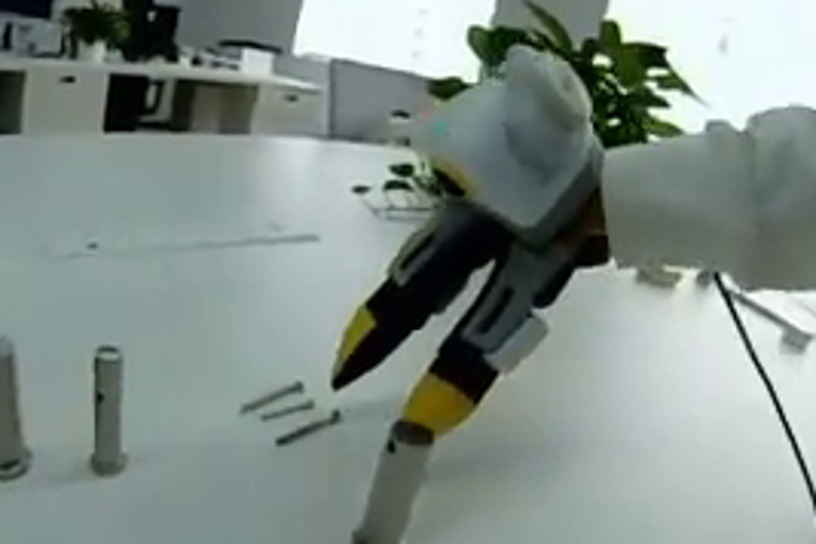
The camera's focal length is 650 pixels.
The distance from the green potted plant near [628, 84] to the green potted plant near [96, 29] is 302.0 cm.
